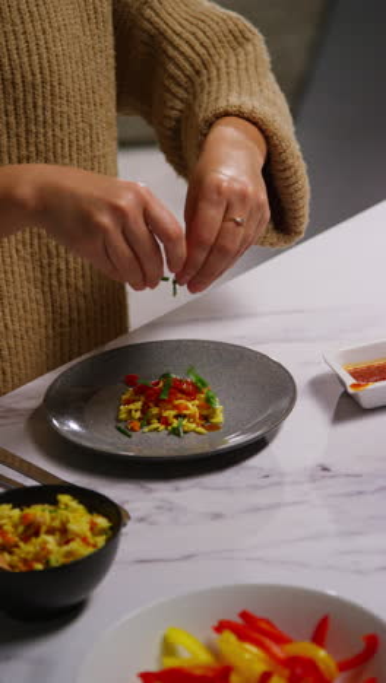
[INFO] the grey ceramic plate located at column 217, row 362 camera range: 1.44 m
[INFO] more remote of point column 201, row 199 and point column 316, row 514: point column 201, row 199
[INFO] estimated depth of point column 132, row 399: 1.37 m
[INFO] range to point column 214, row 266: 1.42 m
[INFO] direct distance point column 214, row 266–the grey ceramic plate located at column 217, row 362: 0.10 m
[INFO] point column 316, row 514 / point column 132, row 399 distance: 0.26 m
